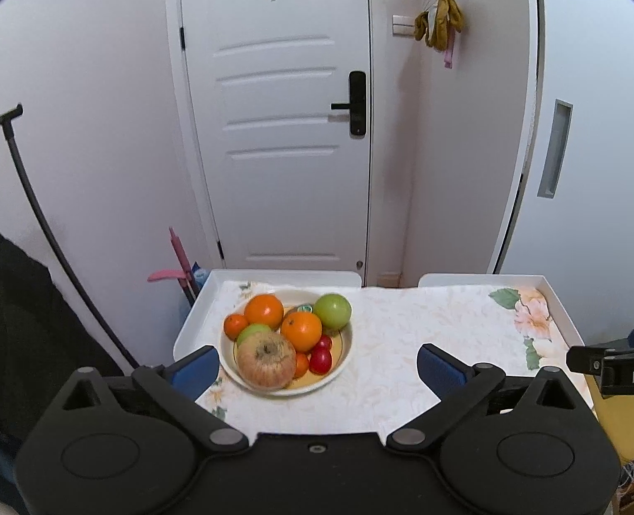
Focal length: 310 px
Question: Tell me how far into the scene pixel x=561, y=123 sits, measured from the camera. [centimetres] A rough figure will do. Just the number.
Answer: 39

Question: I'm checking: pixel x=207, y=375 further than 29 cm from the camera? (Y/N)
Answer: N

Question: From the camera, how far is pixel x=364, y=122? [centimetres] A rough figure will do. Just the number.
Answer: 116

Question: Distance from camera: which is greater, pixel x=112, y=321 or pixel x=467, y=103?
Answer: pixel x=112, y=321

Question: How far off is pixel x=364, y=122 from pixel x=112, y=321? [centimetres] A rough figure will do. Just the number.
Answer: 117

Question: What distance separates pixel x=168, y=180 from the camera? [centimetres] A rough figure will do. Just the number.
Answer: 115

Question: How far does pixel x=215, y=120 lie from the point of view of this shot? [centimetres] A rough figure will do. Just the number.
Answer: 120

